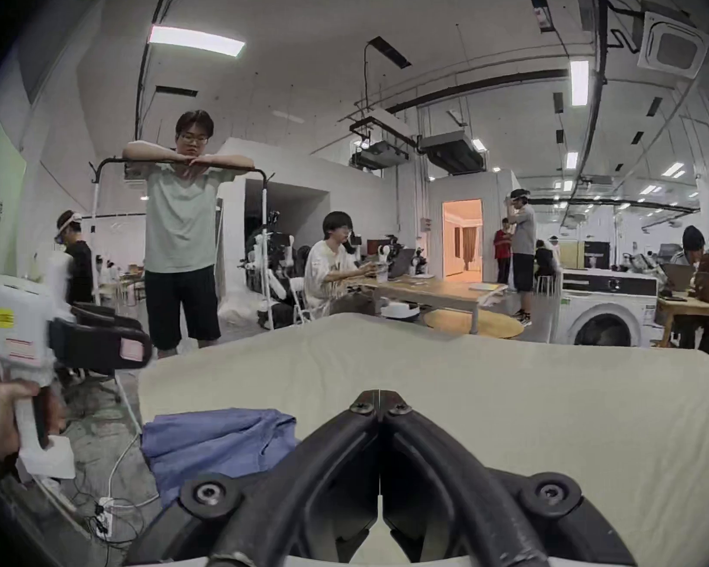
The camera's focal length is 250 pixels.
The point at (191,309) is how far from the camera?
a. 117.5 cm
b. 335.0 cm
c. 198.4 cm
a. 117.5 cm
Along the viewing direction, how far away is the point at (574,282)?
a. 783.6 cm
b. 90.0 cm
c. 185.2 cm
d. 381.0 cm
b. 90.0 cm
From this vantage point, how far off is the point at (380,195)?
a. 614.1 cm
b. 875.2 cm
a. 614.1 cm
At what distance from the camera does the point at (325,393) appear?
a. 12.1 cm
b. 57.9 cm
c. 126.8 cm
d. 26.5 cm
b. 57.9 cm
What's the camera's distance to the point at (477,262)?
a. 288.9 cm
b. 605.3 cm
b. 605.3 cm
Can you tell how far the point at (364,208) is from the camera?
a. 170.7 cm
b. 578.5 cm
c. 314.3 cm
b. 578.5 cm
